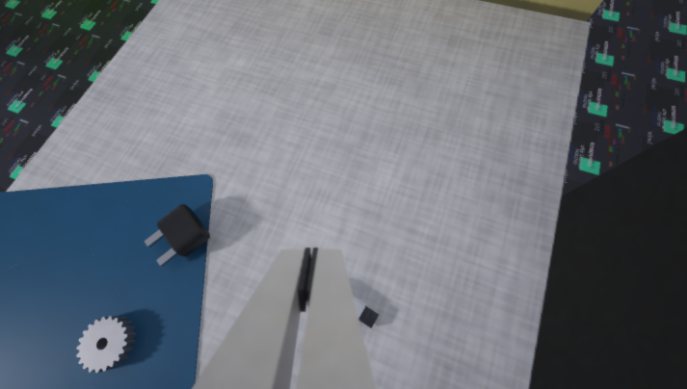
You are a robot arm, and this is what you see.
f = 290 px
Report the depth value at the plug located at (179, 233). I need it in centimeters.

24.1 cm.

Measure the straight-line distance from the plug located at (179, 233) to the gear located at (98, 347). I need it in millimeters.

104 mm.

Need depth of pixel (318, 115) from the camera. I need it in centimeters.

30.2 cm.

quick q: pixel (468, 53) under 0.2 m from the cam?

No.

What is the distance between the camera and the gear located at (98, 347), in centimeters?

22.2 cm.

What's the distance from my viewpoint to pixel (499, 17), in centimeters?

33.6 cm.

